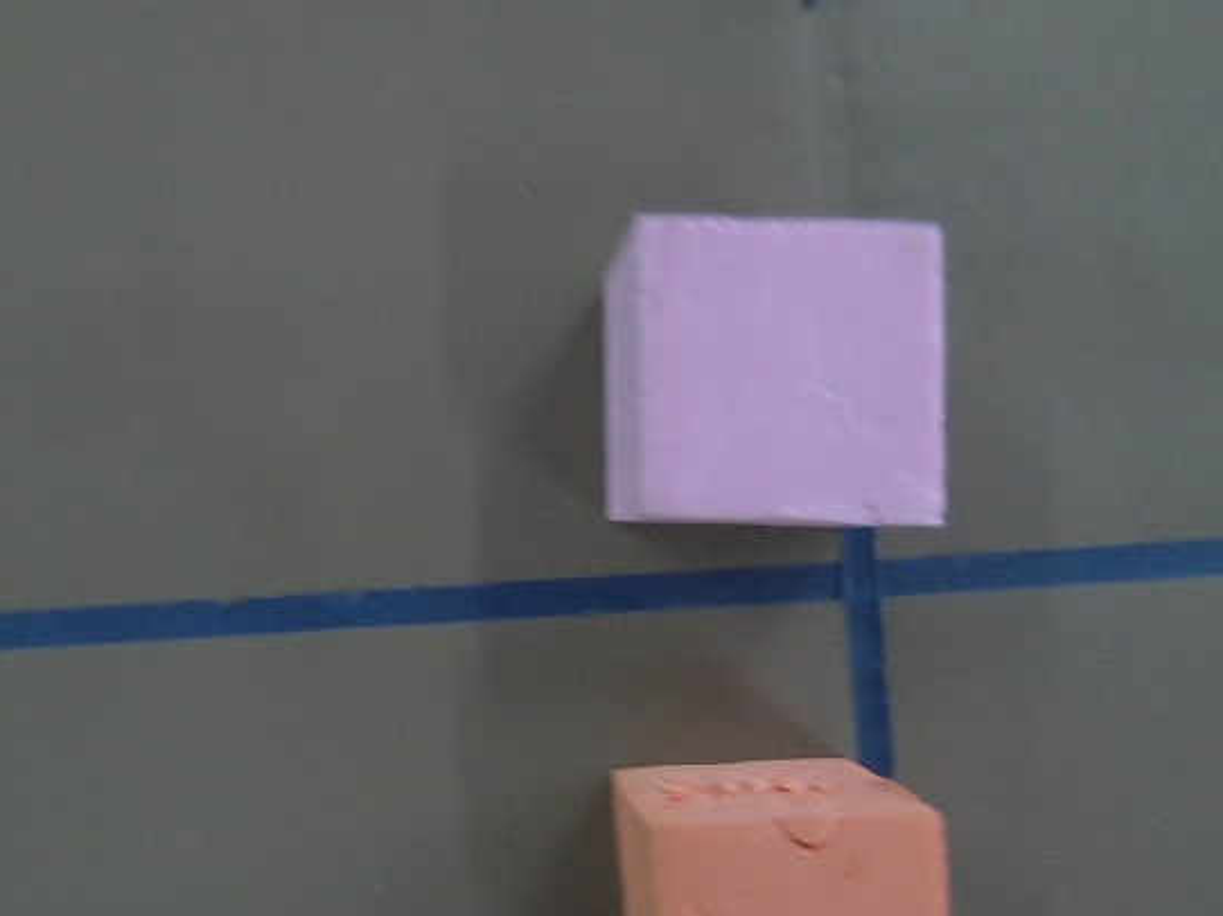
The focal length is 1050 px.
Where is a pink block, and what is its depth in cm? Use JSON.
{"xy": [775, 344], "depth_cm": 21.2}
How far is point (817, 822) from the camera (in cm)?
21.1
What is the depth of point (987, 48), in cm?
27.1
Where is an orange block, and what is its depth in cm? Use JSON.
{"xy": [784, 881], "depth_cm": 21.0}
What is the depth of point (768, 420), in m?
0.212
